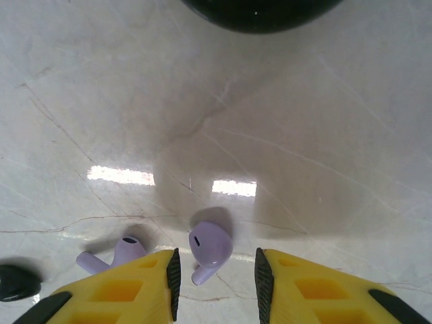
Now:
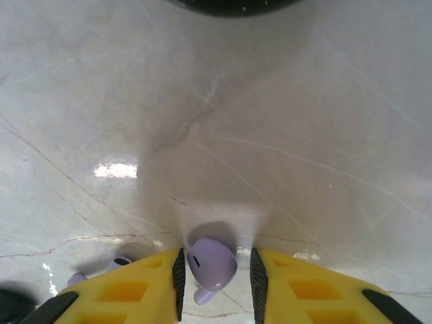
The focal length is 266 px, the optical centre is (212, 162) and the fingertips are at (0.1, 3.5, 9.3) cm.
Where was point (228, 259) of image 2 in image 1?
[225, 243]
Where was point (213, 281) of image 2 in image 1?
[212, 259]
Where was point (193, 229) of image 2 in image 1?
[196, 213]
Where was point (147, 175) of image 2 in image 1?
[161, 161]
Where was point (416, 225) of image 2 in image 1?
[389, 219]
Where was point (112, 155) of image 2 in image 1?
[132, 142]
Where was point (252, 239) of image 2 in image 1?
[248, 226]
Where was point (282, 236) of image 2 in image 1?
[275, 224]
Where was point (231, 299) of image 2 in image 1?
[224, 283]
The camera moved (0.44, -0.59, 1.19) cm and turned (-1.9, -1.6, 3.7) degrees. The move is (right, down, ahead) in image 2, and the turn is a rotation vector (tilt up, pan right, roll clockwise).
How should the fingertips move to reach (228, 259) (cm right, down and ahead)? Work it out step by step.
Match in image 1: (225, 243)
Lens distortion: small
Corrected for the turn = (225, 243) rotated by (1.9, 1.6, -3.7) degrees = (237, 232)
Disparity in y = 232 - 259 = -27 px
Pixels from centre = 232 - 162 = 70 px
Depth = (focal length * move down - pixels from centre * move ahead) / disparity = (266 * (-0.59) - 70 * 1.19) / (-27) = (-156.94 - 83.3) / (-27) = -240.24 / (-27) = 8.9 cm
Right of the camera = (x - centre x) * depth / focal length = (228 - 212) * 8.9 / 266 = 0.5 cm
Down from the camera = (y - centre y) * depth / focal length = (259 - 162) * 8.9 / 266 = 3.2 cm
From the fingertips = (right, down, depth) - fingertips = (0.5, 3.2, 8.9) - (0.1, 3.5, 9.3) = (0.4, -0.3, -0.4) cm
Would closing now pinch that exact spot? yes
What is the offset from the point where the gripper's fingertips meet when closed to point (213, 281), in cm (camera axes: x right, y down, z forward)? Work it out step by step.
Match in image 1: (212, 259)
Lens distortion: small
Corrected for the turn = (212, 259) rotated by (1.9, 1.6, -3.7) degrees = (225, 249)
Disparity in y = 249 - 281 = -32 px
Pixels from centre = 249 - 162 = 87 px
Depth = (focal length * move down - pixels from centre * move ahead) / disparity = (266 * (-0.59) - 87 * 1.19) / (-32) = (-156.94 - 103.53) / (-32) = -260.47 / (-32) = 8.1 cm
Right of the camera = (x - centre x) * depth / focal length = (213 - 212) * 8.1 / 266 = 0.0 cm
Down from the camera = (y - centre y) * depth / focal length = (281 - 162) * 8.1 / 266 = 3.6 cm
From the fingertips = (right, down, depth) - fingertips = (0.0, 3.6, 8.1) - (0.1, 3.5, 9.3) = (-0.1, 0.1, -1.2) cm
Would closing now pinch that exact spot? yes
